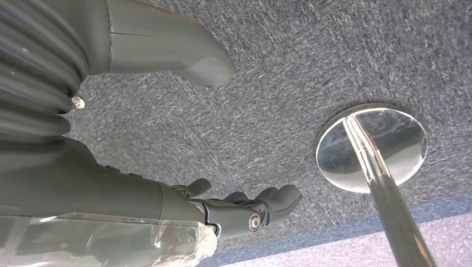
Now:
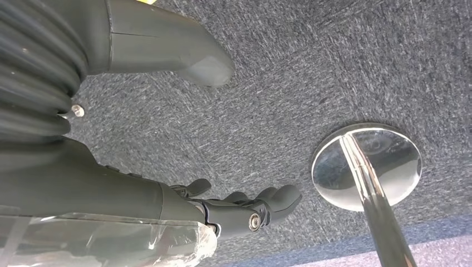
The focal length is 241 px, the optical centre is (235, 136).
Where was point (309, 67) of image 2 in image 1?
[311, 48]
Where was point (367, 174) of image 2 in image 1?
[372, 155]
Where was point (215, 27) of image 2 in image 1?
[214, 10]
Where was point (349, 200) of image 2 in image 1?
[354, 182]
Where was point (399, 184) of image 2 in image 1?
[404, 164]
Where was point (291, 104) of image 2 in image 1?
[294, 87]
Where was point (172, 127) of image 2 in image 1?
[174, 116]
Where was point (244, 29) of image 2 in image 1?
[244, 11]
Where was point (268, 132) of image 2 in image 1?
[271, 116]
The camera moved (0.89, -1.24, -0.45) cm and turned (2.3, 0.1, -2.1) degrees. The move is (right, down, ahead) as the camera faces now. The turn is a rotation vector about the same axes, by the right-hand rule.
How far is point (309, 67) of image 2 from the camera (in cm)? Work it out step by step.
Match in image 1: (311, 48)
Lens distortion: small
Without the rotation = (311, 48) rotated by (-2.3, -0.1, 2.1) degrees = (312, 62)
Parallax in y = 62 - 67 = -5 px, too small to triangulate
Estimated depth: about 61.4 cm
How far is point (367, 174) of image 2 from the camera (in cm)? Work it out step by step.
Match in image 1: (372, 155)
Lens distortion: small
Without the rotation = (372, 155) rotated by (-2.3, -0.1, 2.1) degrees = (371, 170)
Parallax in x = 371 - 367 = 4 px, too small to triangulate
Estimated depth: about 62.8 cm
